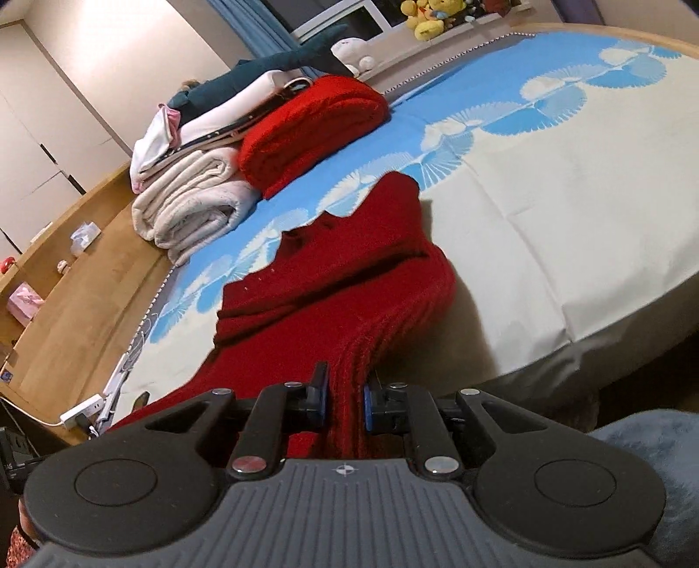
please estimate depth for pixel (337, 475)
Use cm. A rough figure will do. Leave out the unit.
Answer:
6
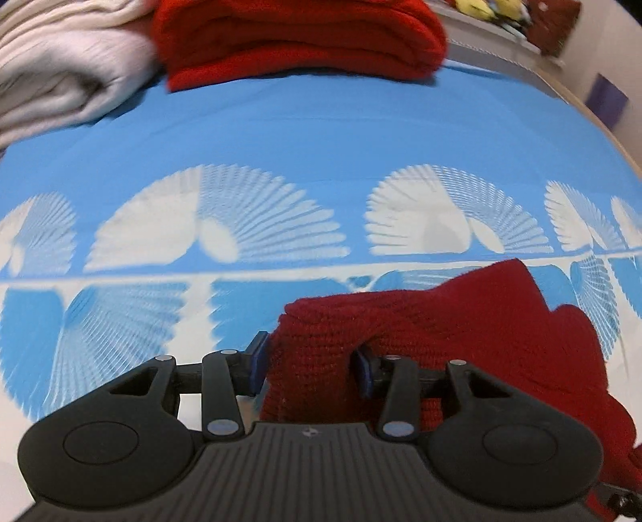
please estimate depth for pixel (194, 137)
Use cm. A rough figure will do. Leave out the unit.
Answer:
38
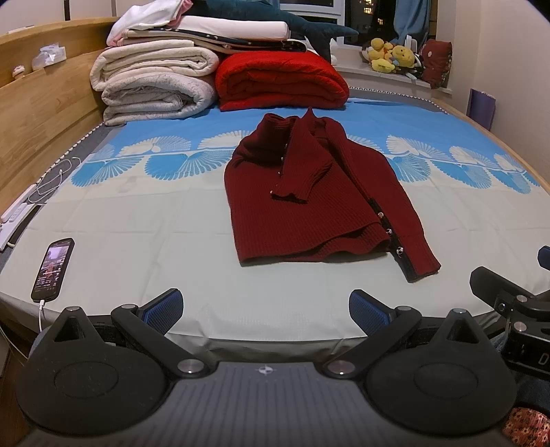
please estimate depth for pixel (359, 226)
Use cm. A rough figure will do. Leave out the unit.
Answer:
43
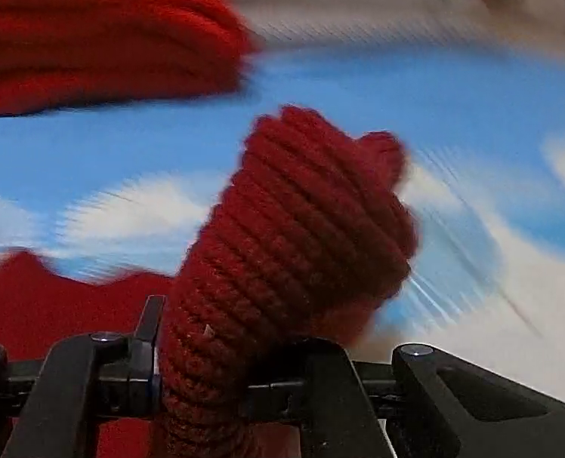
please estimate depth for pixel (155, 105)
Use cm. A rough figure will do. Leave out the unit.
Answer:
90
